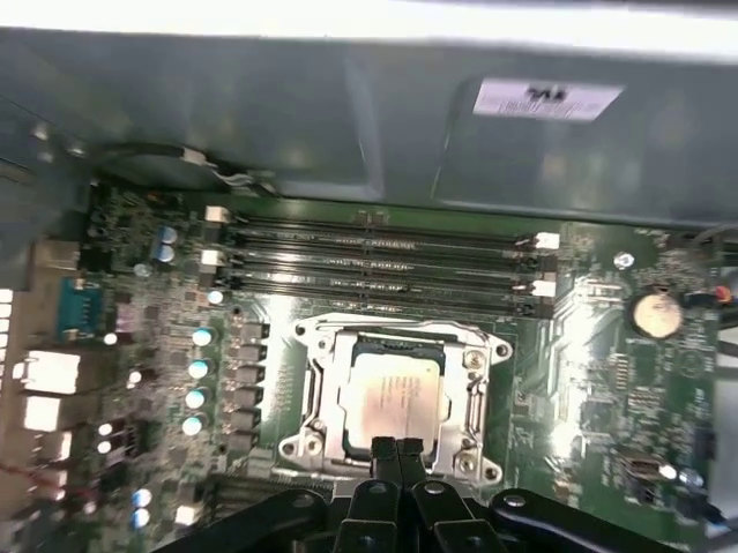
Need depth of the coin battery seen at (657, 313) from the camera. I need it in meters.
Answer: 0.202
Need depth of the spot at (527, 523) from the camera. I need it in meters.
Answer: 0.102
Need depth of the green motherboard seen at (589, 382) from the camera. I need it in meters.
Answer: 0.208
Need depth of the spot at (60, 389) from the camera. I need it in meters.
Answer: 0.194
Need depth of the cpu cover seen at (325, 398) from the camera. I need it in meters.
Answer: 0.210
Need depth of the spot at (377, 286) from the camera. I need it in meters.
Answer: 0.216
